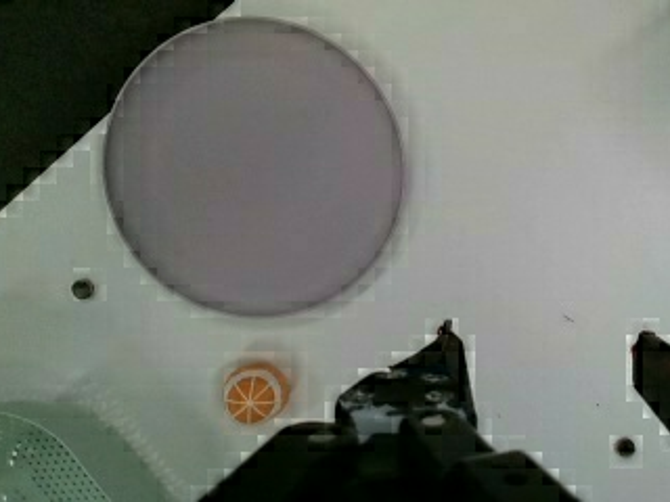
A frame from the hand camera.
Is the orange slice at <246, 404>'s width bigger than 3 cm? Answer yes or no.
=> Yes
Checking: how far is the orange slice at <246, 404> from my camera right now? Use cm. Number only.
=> 51.4
